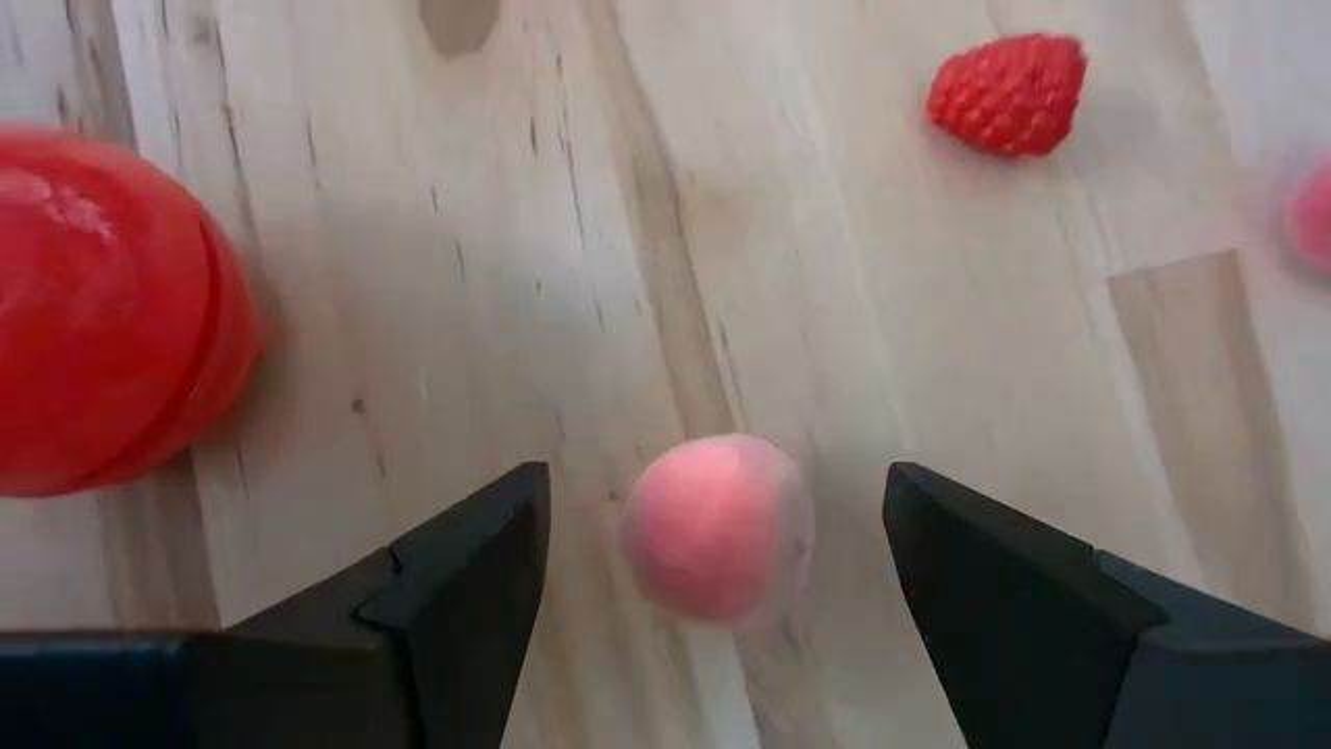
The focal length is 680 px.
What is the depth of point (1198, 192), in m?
0.143
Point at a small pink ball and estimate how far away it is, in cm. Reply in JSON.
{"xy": [718, 527], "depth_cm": 10.5}
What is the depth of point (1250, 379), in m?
0.139
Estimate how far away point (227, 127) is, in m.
0.127
